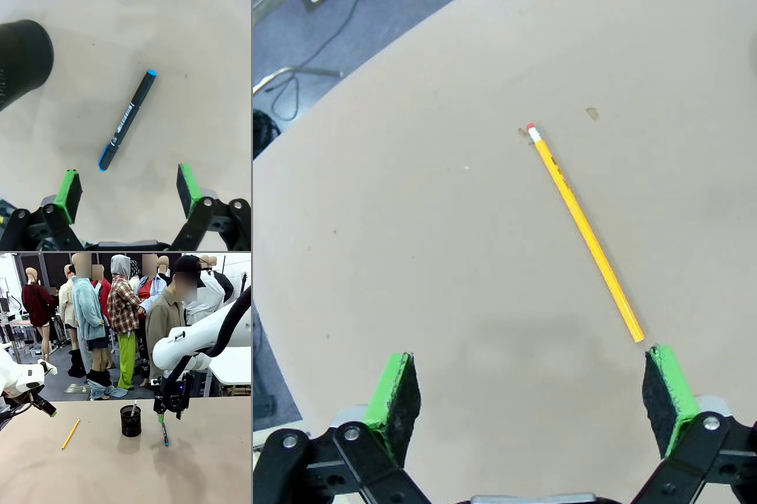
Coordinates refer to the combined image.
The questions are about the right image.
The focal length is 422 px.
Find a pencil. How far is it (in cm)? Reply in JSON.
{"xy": [586, 233], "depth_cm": 30.5}
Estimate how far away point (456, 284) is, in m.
0.33
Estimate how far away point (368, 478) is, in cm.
8.7
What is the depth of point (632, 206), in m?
0.31
